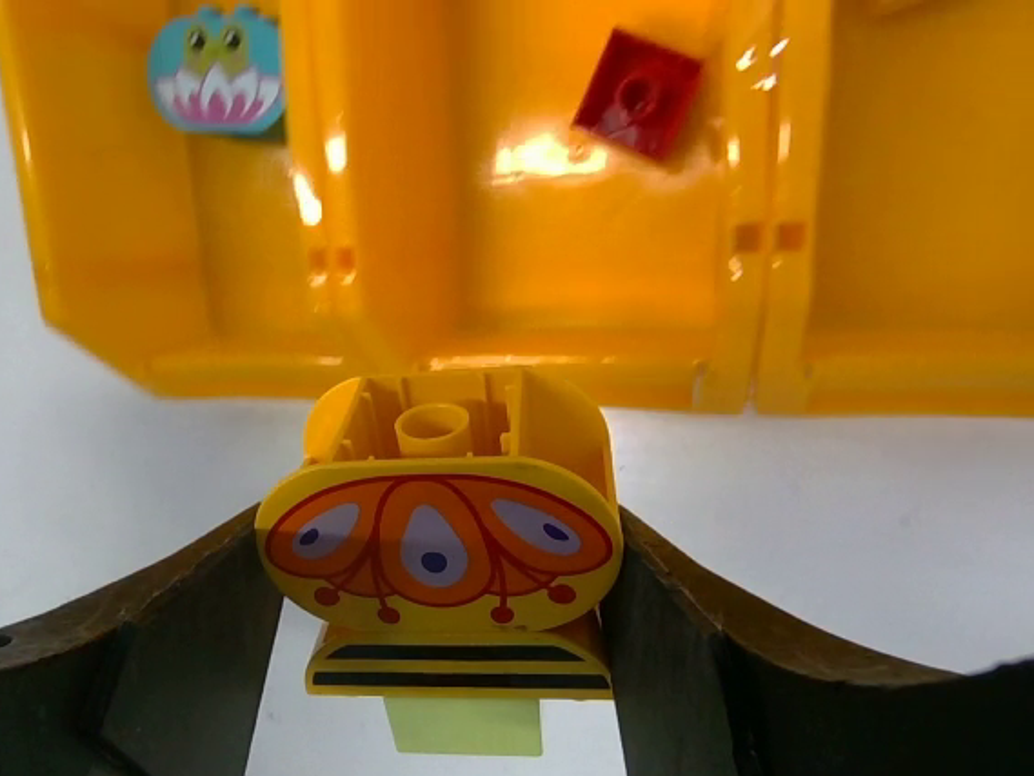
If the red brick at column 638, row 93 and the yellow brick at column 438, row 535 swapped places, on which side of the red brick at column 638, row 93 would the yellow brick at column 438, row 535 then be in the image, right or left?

right

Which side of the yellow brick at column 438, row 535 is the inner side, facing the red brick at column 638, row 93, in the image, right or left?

right

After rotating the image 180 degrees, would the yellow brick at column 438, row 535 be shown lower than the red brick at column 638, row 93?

no

